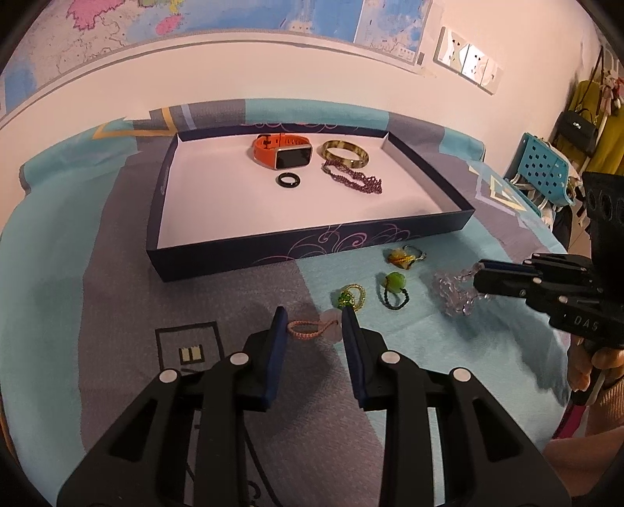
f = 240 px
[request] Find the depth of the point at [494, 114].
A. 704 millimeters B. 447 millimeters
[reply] B. 447 millimeters
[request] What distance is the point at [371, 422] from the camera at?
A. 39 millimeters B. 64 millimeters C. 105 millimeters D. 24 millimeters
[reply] C. 105 millimeters
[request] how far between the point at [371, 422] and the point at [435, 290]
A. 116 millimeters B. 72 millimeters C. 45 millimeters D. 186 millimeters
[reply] A. 116 millimeters
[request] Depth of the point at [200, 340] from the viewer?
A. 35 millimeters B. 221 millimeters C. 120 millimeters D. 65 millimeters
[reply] C. 120 millimeters
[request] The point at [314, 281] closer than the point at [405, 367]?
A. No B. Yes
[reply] A. No
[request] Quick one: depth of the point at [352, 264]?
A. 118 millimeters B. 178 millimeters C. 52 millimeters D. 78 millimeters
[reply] B. 178 millimeters
